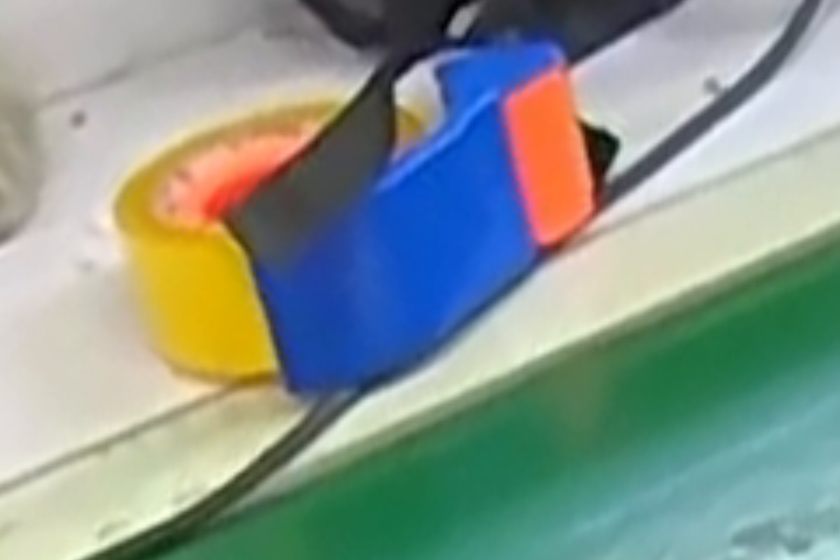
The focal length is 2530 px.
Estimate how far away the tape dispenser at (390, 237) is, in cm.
84.5
